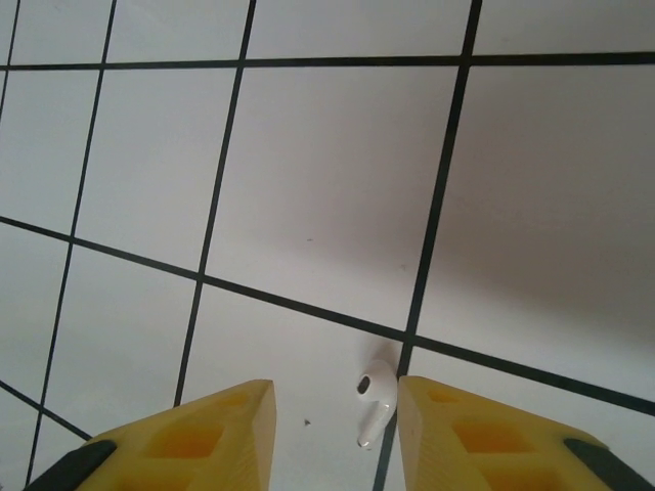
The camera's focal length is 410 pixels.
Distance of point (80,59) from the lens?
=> 23.7 cm.
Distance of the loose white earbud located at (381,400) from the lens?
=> 14.5 cm.
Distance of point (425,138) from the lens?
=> 14.6 cm.
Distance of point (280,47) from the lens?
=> 17.5 cm.
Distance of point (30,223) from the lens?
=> 24.9 cm.
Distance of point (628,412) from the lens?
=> 11.6 cm.
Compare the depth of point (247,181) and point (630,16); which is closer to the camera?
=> Point (630,16).
